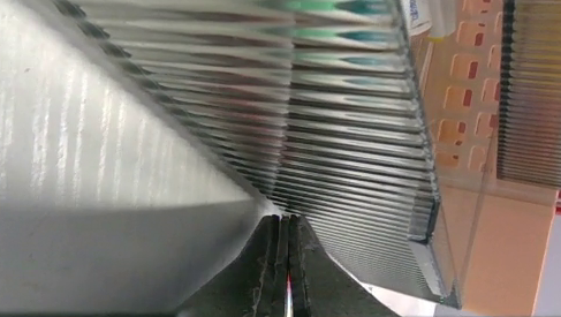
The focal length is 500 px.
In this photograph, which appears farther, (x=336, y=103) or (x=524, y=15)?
(x=524, y=15)

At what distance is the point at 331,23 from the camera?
0.205ft

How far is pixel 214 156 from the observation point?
117mm

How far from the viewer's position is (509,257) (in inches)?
10.98

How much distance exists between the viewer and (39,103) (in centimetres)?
7.7

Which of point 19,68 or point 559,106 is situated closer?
point 19,68

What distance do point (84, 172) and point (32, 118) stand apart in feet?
0.05

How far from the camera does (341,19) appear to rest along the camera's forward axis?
0.200ft

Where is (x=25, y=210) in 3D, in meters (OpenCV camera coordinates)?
(-0.039, 0.008, 0.078)

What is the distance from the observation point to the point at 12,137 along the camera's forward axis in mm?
74

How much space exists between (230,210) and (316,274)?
0.145 feet

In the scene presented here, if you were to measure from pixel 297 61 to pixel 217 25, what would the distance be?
0.01 meters

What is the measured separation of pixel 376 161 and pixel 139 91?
1.84 inches

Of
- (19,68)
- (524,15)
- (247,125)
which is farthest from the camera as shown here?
(524,15)

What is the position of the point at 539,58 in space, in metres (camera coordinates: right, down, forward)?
(0.079, -0.030, 0.150)

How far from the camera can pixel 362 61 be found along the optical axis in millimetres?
67

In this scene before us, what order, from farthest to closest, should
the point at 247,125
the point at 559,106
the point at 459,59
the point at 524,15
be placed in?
1. the point at 459,59
2. the point at 559,106
3. the point at 524,15
4. the point at 247,125

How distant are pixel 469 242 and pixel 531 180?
2.35 inches

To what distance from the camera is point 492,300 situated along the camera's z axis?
0.920ft

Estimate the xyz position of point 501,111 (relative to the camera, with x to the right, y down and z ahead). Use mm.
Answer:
(85, -18, 190)

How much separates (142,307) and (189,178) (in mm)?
30

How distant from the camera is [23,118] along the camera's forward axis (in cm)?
7.5
